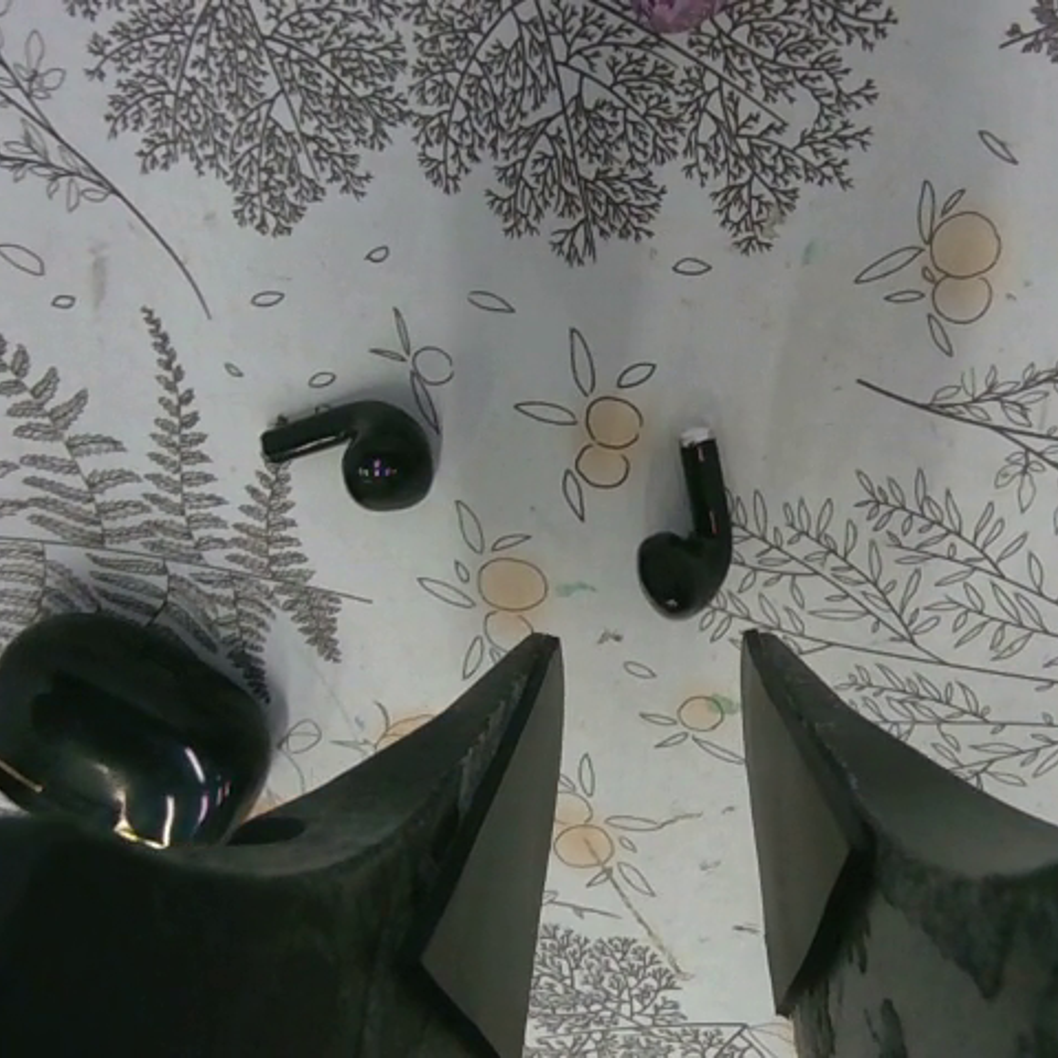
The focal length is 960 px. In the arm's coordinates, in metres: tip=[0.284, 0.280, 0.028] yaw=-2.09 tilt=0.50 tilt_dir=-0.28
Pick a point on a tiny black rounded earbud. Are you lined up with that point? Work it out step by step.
Tiny black rounded earbud: pixel (382, 435)
Where the gripper would land: (661, 616)
Error right in the image ≈ -0.046 m
Error up in the image ≈ 0.032 m
Image right, in the arm's axes = (cos(yaw), sin(yaw)) = (cos(-2.09), sin(-2.09)) = (-0.496, -0.868)
Image up, in the arm's axes = (-sin(yaw), cos(yaw)) = (0.868, -0.496)
Move = error right × image right + error up × image up = -0.046 × (-0.496, -0.868) + 0.032 × (0.868, -0.496) = (0.051, 0.024) m
New position = tip + move = (0.284, 0.280) + (0.051, 0.024) = (0.335, 0.304) m
Length of the move = √(0.051² + 0.024²) = 0.056 m
Lined up (within 0.02 m)? 0.056 ≥ 0.02, so no
